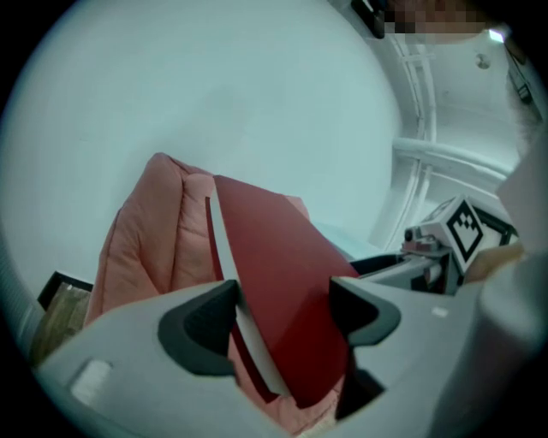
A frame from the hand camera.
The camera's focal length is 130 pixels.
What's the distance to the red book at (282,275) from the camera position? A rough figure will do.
0.09 m.
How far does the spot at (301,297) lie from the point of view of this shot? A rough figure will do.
0.08 m.
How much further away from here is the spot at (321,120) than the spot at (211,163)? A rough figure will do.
0.16 m.
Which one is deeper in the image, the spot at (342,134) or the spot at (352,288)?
The spot at (342,134).
